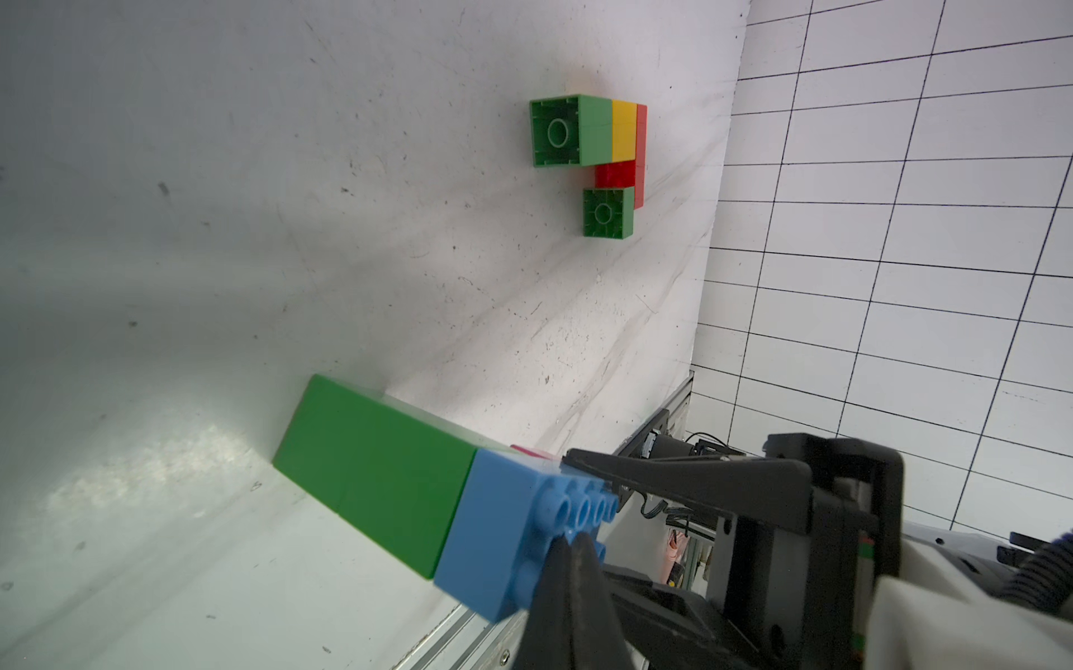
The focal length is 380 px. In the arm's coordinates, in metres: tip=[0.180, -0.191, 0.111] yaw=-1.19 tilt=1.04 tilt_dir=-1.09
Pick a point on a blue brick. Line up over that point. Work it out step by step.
Blue brick: at (499, 540)
Going straight down, the gripper lands at: (332, 428)
Gap right in the picture ≈ -0.012 m (as if seen from straight overhead; perspective puts the point's pixel right of the landing spot)
Gap up in the picture ≈ 0.009 m (as if seen from straight overhead; perspective puts the point's pixel below the landing spot)
Picture right, in the arm's axes = (cos(yaw), sin(yaw)) = (cos(-1.19), sin(-1.19)) = (0.372, -0.928)
Picture up, in the arm's axes = (-sin(yaw), cos(yaw)) = (0.928, 0.372)
Move = gap right × picture right + gap up × picture up = -0.012 × (0.372, -0.928) + 0.009 × (0.928, 0.372) = (0.004, 0.014) m
Goal = tip + move = (0.180, -0.191) + (0.004, 0.014) = (0.184, -0.177) m
Length of the move = √(0.004² + 0.014²) = 0.015 m
Lined up already (within 0.02 m)? 0.015 < 0.02, so yes
